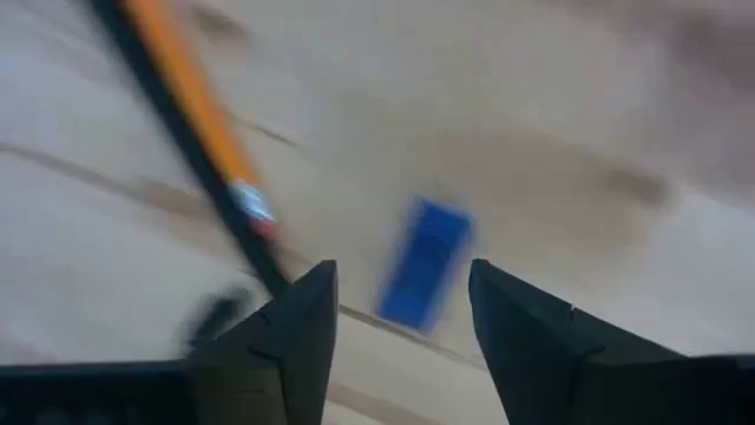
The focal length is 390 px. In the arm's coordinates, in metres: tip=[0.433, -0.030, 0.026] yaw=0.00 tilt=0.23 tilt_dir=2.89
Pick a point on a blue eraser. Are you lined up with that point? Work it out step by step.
Blue eraser: pixel (439, 234)
Spot straight below the gripper: (425, 243)
Gap right in the picture ≈ 0.005 m
Gap up in the picture ≈ 0.004 m
Picture right, in the arm's axes = (cos(yaw), sin(yaw)) = (cos(0.00), sin(0.00)) = (1.000, 0.000)
Picture up, in the arm's axes = (-sin(yaw), cos(yaw)) = (0.000, 1.000)
Move = gap right × picture right + gap up × picture up = 0.005 × (1.000, 0.000) + 0.004 × (0.000, 1.000) = (0.005, 0.004) m
Goal = tip + move = (0.433, -0.030) + (0.005, 0.004) = (0.438, -0.026) m
Distance to move = √(0.005² + 0.004²) = 0.006 m
Lined up (within 0.02 m)? 0.006 < 0.02, so yes
